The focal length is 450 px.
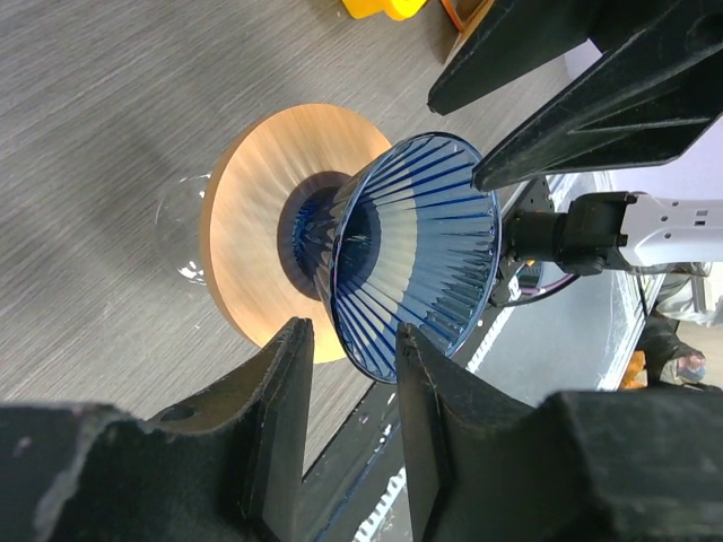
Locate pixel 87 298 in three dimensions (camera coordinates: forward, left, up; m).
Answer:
(0.269, 0.168, -0.015)

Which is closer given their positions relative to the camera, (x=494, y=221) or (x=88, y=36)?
(x=494, y=221)

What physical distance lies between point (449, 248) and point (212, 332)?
197 millimetres

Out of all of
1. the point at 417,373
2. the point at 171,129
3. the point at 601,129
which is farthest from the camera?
the point at 171,129

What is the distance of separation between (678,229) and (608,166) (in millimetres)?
319

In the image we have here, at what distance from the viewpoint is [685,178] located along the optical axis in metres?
0.724

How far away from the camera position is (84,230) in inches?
10.41

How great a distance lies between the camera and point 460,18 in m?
0.467

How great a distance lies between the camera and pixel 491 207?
0.653ft

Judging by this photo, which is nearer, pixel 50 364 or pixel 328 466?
pixel 50 364

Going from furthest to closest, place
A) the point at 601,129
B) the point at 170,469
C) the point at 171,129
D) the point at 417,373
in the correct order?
the point at 171,129, the point at 601,129, the point at 417,373, the point at 170,469

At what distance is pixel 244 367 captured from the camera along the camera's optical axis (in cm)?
9.9

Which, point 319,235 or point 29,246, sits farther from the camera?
point 29,246

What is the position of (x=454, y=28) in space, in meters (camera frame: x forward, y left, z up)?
(0.472, -0.099, 0.262)

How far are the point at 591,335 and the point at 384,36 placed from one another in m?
0.657

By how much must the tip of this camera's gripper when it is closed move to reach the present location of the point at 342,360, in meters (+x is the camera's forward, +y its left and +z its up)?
(0.265, 0.015, -0.063)

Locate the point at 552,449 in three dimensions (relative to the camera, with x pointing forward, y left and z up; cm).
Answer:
(3.7, -1.6, -1.5)

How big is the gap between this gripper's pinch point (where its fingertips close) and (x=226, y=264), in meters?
0.060

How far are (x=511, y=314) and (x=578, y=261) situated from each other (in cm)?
14.1

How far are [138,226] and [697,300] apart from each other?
5.115 ft

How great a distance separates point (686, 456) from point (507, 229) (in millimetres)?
561

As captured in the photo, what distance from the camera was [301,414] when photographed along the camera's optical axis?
0.112 m

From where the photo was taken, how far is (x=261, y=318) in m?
0.188

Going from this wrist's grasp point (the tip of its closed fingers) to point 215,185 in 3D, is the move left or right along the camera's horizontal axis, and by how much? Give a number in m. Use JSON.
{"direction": "left", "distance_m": 0.054}

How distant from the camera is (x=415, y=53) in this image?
1.428ft

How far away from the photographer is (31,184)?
245mm

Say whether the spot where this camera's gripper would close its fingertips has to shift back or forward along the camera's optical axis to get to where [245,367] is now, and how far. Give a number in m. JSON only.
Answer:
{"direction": "back", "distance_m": 0.051}
